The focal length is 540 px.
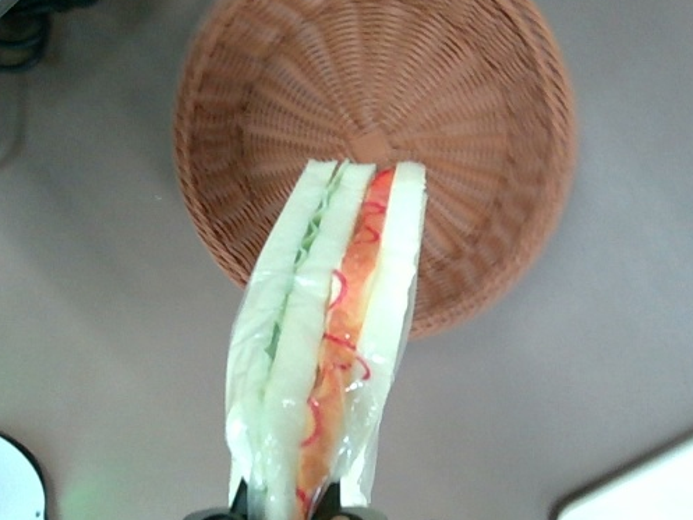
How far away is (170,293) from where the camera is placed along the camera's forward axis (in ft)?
1.692

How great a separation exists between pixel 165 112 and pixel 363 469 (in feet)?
1.364

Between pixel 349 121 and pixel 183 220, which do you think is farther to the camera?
pixel 183 220

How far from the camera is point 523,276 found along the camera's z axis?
449 millimetres

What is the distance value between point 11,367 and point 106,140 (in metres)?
0.271

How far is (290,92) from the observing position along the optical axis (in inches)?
17.17

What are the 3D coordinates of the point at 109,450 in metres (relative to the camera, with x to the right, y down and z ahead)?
(-0.252, 0.203, 0.576)

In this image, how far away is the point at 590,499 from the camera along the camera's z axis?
1.580ft

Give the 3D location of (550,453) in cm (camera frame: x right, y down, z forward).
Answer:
(18.7, 17.8, 48.4)

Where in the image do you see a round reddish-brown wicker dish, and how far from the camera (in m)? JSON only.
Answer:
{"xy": [377, 88], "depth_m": 0.421}

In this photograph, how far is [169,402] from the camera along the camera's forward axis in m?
0.547

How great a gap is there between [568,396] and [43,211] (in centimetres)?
51.2

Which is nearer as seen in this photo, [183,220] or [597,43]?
[597,43]

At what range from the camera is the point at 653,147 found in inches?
16.01

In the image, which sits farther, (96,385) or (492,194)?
(96,385)

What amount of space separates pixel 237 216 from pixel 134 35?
0.573ft

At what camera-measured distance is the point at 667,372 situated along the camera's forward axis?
44.6 cm

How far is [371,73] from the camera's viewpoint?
419mm
